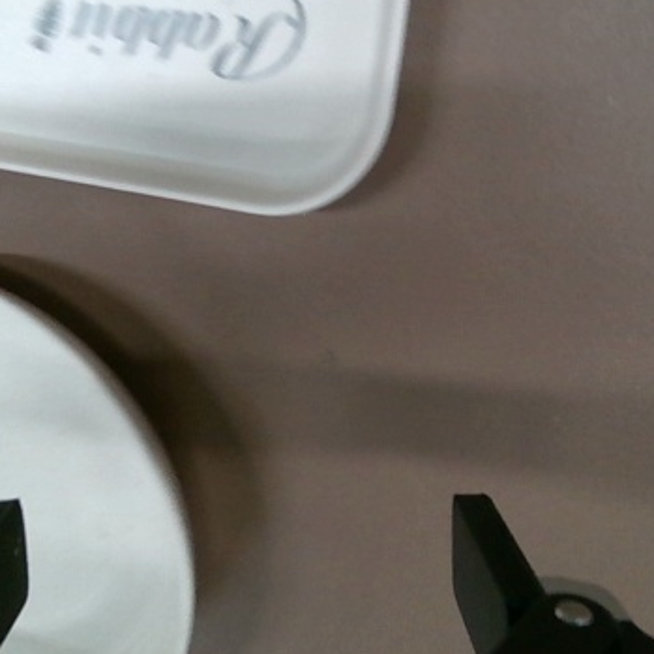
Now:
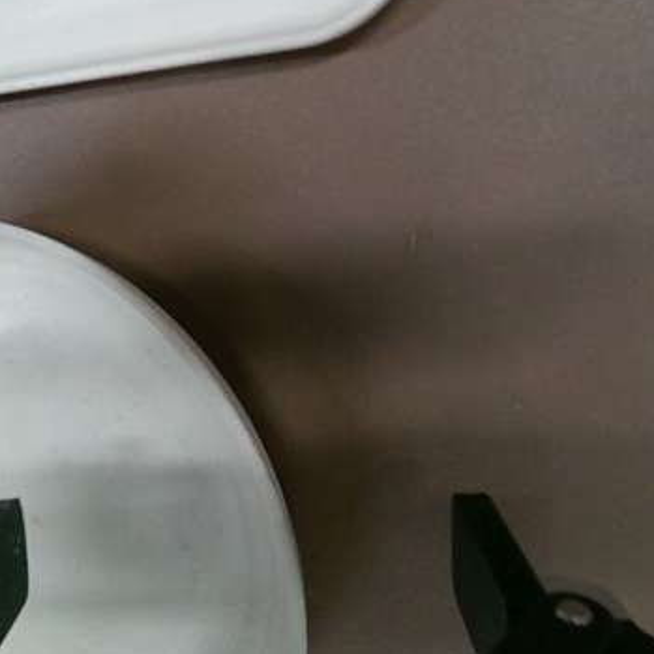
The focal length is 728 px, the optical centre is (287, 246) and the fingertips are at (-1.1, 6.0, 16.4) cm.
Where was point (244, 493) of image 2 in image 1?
[159, 508]
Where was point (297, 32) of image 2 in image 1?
[259, 196]
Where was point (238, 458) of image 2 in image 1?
[161, 489]
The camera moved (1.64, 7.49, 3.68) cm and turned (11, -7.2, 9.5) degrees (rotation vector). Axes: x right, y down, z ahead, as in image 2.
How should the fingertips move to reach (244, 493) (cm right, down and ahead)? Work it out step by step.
Same point in image 1: (159, 508)
Lens distortion: small
Corrected for the turn = (159, 508) rotated by (-11, 7.2, -9.5) degrees = (305, 687)
Disparity in y = 687 - 493 = 194 px
Pixels from centre = 687 - 246 = 441 px
Depth = (focal length × move down - pixels from centre × move ahead) / disparity = (728 × 7.49 - 441 × 3.68) / 194 = (5452.72 - 1622.88) / 194 = 3829.84 / 194 = 19.7 cm
Right of the camera = (x - centre x) × depth / focal length = (244 - 287) × 19.7 / 728 = -1.2 cm
Down from the camera = (y - centre y) × depth / focal length = (493 - 246) × 19.7 / 728 = 6.7 cm
Offset = (right, down, depth) - fingertips = (-1.2, 6.7, 19.7) - (-1.1, 6.0, 16.4) = (-0.1, 0.7, 3.3) cm
Between the fingers? no
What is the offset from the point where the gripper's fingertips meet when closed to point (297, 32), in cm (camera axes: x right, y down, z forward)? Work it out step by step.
Same point in image 1: (259, 196)
Lens distortion: small
Corrected for the turn = (259, 196) rotated by (-11, 7.2, -9.5) degrees = (354, 334)
Disparity in y = 334 - 32 = 302 px
Pixels from centre = 334 - 246 = 88 px
Depth = (focal length × move down - pixels from centre × move ahead) / disparity = (728 × 7.49 - 88 × 3.68) / 302 = (5452.72 - 323.84) / 302 = 5128.88 / 302 = 17.0 cm
Right of the camera = (x - centre x) × depth / focal length = (297 - 287) × 17.0 / 728 = 0.2 cm
Down from the camera = (y - centre y) × depth / focal length = (32 - 246) × 17.0 / 728 = -5.0 cm
Offset = (right, down, depth) - fingertips = (0.2, -5.0, 17.0) - (-1.1, 6.0, 16.4) = (1.3, -11.0, 0.6) cm
Between the fingers? no
